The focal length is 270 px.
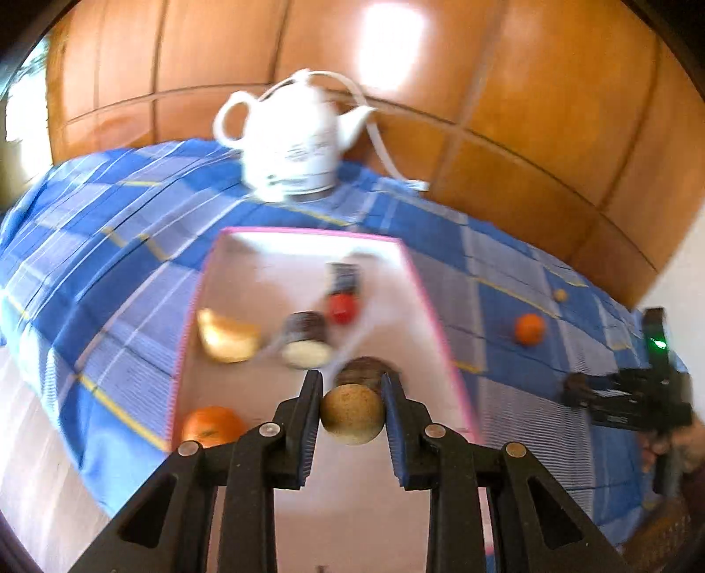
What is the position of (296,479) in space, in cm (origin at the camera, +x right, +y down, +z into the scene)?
(-1.5, 4.7, 6.3)

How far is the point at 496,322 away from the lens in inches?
11.46

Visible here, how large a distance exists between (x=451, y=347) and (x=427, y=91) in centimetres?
45.0

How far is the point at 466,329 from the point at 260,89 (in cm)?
59.4

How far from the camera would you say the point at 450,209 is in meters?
0.48

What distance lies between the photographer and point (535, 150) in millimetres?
373

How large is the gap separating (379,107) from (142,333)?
0.52 meters

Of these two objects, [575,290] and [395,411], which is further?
[575,290]

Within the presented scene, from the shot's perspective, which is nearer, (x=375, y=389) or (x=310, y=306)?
(x=375, y=389)

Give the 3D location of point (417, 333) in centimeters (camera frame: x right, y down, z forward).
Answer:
(6.0, 2.3, 23.6)

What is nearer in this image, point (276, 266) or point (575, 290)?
point (276, 266)

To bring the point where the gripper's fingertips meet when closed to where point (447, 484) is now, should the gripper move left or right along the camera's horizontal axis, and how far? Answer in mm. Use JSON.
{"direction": "right", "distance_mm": 25}

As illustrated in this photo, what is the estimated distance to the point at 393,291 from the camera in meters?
0.27

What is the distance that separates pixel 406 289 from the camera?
25.9 centimetres

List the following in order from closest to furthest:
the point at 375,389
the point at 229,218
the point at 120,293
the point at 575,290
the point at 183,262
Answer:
the point at 375,389 → the point at 120,293 → the point at 183,262 → the point at 229,218 → the point at 575,290

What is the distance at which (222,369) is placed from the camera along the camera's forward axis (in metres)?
0.18

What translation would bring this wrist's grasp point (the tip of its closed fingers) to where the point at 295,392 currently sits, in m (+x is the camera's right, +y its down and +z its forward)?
(-0.038, 0.025, 0.051)

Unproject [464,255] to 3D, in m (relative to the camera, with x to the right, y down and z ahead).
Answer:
(0.169, -0.077, 0.372)

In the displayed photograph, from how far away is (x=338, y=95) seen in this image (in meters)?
0.40

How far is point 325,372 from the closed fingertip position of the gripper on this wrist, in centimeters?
7.0

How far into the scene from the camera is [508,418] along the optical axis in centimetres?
20.2

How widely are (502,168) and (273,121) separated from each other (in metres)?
0.43

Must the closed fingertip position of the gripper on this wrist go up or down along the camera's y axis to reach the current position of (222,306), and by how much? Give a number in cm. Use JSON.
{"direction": "up", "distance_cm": 3.6}

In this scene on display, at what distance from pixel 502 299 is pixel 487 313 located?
0.05m

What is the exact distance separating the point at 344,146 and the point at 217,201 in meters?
0.20

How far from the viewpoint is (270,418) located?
0.538ft

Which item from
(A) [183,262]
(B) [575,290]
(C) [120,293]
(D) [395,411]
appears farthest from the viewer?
(B) [575,290]
